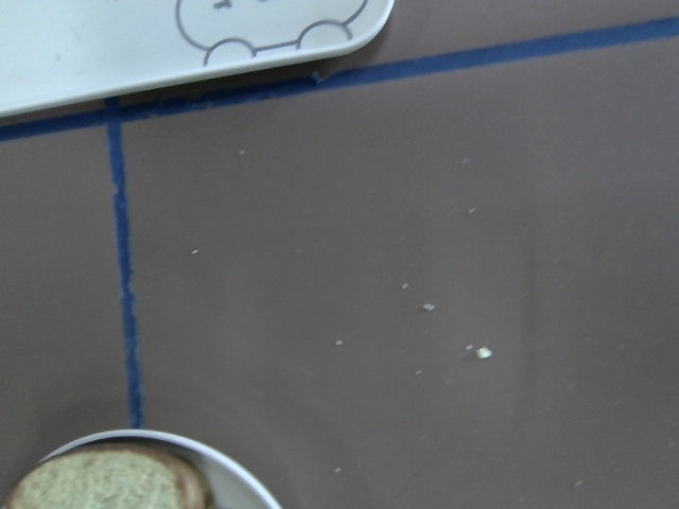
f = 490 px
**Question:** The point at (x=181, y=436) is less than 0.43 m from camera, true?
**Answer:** Yes

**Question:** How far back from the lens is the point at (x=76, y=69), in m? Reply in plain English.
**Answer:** The depth of the point at (x=76, y=69) is 0.300 m.

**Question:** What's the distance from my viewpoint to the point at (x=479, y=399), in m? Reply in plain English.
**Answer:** In this image, the depth of the point at (x=479, y=399) is roughly 0.273 m.

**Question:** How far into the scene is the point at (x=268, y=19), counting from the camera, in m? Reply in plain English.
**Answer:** The point at (x=268, y=19) sits 0.282 m from the camera.

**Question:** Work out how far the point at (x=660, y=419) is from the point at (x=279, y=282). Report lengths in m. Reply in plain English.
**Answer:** A string stretched from the point at (x=660, y=419) to the point at (x=279, y=282) would measure 0.219 m.

